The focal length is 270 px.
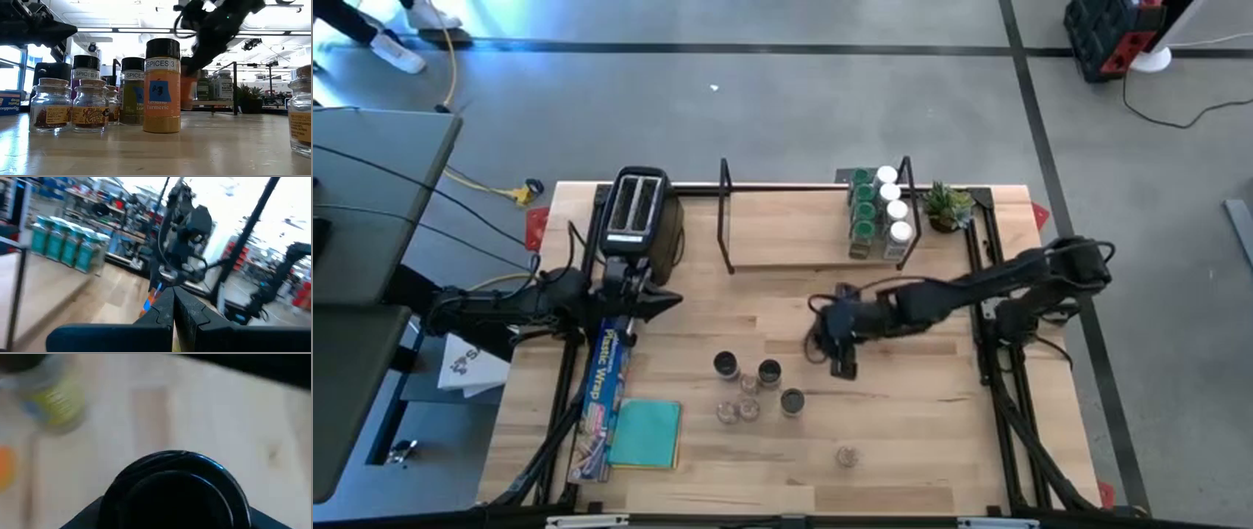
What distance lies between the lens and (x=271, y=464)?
21.6 cm

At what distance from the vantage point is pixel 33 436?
0.208 metres

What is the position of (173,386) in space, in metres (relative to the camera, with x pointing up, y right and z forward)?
(0.047, 0.015, 0.233)

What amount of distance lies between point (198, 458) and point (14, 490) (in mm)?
166

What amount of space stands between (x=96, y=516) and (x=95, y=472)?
12.4cm

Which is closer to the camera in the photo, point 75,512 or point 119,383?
point 75,512

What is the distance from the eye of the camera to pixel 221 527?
7.8cm

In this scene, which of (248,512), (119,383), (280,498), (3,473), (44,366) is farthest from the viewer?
(119,383)

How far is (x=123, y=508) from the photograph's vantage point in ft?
0.259

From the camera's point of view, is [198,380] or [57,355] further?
[198,380]

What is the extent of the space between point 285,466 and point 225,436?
0.053 m

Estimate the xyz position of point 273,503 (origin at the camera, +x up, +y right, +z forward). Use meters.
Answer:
(-0.048, 0.091, 0.205)

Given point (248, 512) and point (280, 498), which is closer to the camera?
point (248, 512)

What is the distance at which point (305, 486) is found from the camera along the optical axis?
212 mm

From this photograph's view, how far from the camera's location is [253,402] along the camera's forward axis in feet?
0.768

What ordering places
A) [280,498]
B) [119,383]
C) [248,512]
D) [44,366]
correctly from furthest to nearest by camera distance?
[119,383], [280,498], [44,366], [248,512]

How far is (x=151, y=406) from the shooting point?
0.225m

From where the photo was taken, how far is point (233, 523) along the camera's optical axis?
78 millimetres

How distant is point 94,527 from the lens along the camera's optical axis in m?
0.073

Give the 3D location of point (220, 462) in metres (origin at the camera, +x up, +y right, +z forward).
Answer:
(-0.017, 0.051, 0.213)

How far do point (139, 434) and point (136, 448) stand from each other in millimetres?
12

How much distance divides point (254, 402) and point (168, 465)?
6.98 inches

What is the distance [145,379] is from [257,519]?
17.6cm
